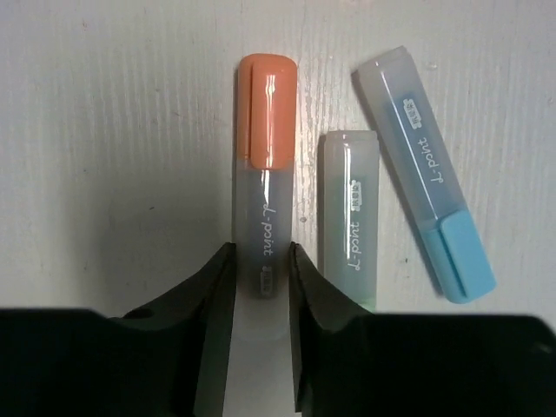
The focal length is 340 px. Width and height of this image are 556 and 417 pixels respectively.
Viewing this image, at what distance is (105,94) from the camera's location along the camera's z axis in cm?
13.6

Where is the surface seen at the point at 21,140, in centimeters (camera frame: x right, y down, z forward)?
(-10.3, -2.9, 13.4)

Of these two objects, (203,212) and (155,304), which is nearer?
(155,304)

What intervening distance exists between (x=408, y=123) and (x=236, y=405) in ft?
0.49

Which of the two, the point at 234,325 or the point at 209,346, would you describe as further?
the point at 234,325

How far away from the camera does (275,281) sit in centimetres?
14.1

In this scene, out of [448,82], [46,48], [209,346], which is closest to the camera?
[209,346]

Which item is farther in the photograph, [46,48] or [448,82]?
[448,82]

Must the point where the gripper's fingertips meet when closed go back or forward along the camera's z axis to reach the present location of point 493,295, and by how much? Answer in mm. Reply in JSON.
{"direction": "forward", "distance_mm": 21}

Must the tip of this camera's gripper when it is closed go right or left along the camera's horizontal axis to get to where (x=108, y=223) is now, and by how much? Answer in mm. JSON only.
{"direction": "left", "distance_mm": 65}

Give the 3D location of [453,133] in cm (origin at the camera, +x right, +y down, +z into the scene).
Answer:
(8.1, -3.7, 15.7)

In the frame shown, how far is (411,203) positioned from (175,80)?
11.3 centimetres

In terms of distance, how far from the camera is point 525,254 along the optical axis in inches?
6.67

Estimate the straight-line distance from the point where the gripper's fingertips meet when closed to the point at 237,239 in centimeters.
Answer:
1.4

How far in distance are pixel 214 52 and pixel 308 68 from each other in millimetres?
40

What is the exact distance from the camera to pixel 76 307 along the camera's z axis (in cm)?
14.5

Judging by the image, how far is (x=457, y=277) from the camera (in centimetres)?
15.0

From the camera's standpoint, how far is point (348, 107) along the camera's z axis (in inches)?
5.85

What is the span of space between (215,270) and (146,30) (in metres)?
0.10

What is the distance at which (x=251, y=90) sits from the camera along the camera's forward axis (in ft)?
0.41

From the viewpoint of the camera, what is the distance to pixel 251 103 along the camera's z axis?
0.13m

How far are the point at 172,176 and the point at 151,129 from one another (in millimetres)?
21

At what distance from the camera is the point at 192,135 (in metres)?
0.14

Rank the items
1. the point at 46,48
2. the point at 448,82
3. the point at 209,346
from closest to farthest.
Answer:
1. the point at 209,346
2. the point at 46,48
3. the point at 448,82

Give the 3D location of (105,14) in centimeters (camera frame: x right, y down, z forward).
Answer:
(-6.8, -7.9, 13.2)

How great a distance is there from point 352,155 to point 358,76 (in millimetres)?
38

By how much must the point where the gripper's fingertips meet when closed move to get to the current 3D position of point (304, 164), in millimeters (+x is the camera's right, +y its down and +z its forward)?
(18, -38, 0)
